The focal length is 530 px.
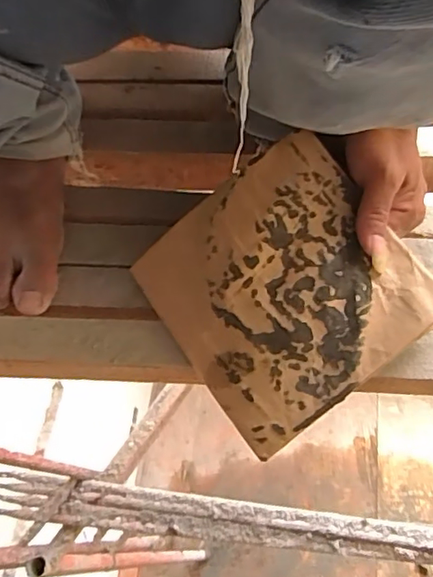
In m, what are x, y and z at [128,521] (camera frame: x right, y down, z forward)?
(-0.175, 0.493, 1.158)

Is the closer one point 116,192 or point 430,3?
point 430,3

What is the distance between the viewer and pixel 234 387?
0.371 meters

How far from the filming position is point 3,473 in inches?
49.17

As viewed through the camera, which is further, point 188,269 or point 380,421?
point 380,421

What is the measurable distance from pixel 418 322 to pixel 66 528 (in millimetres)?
1087

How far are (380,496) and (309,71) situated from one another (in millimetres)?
2744

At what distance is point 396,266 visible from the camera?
0.353 metres

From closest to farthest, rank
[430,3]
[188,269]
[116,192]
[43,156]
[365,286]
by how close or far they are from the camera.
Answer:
[430,3]
[365,286]
[188,269]
[43,156]
[116,192]

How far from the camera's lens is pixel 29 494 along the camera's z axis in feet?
3.998

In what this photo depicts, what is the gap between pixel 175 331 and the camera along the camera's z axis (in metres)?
0.397

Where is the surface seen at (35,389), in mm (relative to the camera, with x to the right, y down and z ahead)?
(-563, 329, 1820)

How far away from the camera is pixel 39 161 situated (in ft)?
1.446

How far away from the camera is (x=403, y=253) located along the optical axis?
35.4cm

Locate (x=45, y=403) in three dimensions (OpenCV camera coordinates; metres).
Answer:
(-0.535, 0.375, 1.826)

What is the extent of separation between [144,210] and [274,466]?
8.296 feet

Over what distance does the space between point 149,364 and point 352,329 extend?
0.151 meters

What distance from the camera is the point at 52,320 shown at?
0.429 metres

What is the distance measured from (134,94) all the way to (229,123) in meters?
0.104

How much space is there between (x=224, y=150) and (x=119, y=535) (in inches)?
52.91

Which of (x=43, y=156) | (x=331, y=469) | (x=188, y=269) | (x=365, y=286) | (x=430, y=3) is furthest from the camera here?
(x=331, y=469)

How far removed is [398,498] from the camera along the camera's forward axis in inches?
101.89

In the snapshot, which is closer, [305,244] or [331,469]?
[305,244]
